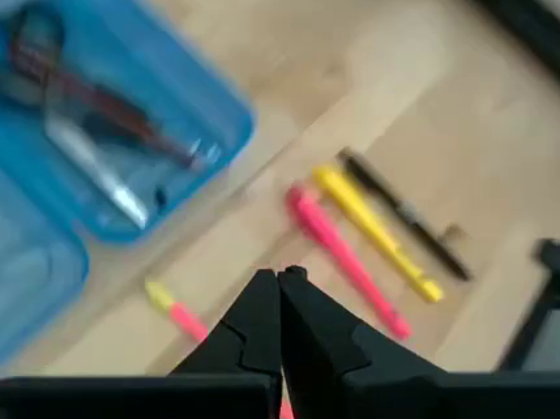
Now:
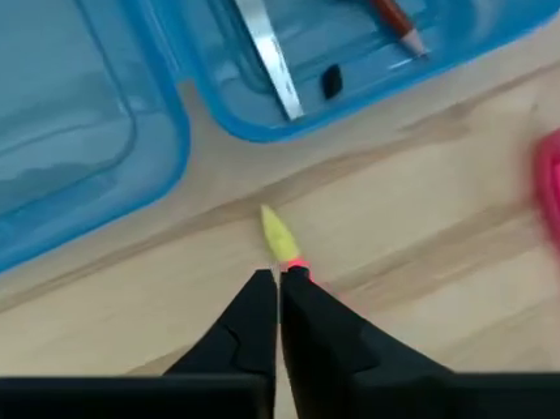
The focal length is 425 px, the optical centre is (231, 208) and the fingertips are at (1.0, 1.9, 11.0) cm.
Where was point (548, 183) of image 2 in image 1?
[301, 212]
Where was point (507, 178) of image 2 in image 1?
[278, 218]
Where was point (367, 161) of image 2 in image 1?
[198, 234]
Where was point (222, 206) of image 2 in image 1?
[117, 295]
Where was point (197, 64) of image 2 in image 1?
[77, 210]
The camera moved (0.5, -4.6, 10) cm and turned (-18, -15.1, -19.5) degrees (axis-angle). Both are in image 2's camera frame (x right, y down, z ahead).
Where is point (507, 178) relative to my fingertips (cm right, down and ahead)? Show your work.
In image 1: (278, 218)
Lens distortion: small
With the camera's turn undone = (278, 218) rotated by (18, 15.1, 19.5) degrees = (418, 117)
Disparity in x = 418 - 507 = -89 px
Pixels from centre = 418 - 231 = 187 px
Depth = (focal length · move right - pixels from centre · move ahead) / disparity = (425 · 0.5 - 187 · 10) / (-89) = (212.5 - 1870) / (-89) = -1657.5 / (-89) = 18.6 cm
Right of the camera ≈ 12.2 cm
Down from the camera ≈ -1.4 cm
From the fingertips = (right, down, depth) - fingertips = (12.2, -1.4, 18.6) - (1.0, 1.9, 11.0) = (11.2, -3.3, 7.6) cm
Between the fingers? no
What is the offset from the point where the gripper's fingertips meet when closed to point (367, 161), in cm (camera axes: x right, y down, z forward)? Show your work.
In image 1: (198, 234)
Lens distortion: small
With the camera's turn undone = (198, 234) rotated by (18, 15.1, 19.5) degrees = (327, 106)
Disparity in y = 106 - 161 = -55 px
Pixels from centre = 106 - 208 = -102 px
Depth = (focal length · move down - pixels from centre · move ahead) / disparity = (425 · (-4.6) - (-102) · 10) / (-55) = (-1955 - (-1020)) / (-55) = -935 / (-55) = 17.0 cm
Right of the camera = (x - centre x) · depth / focal length = (367 - 231) · 17.0 / 425 = 5.4 cm
Down from the camera = (y - centre y) · depth / focal length = (161 - 208) · 17.0 / 425 = -1.9 cm
From the fingertips = (right, down, depth) - fingertips = (5.4, -1.9, 17.0) - (1.0, 1.9, 11.0) = (4.4, -3.8, 6.0) cm
Between the fingers? no
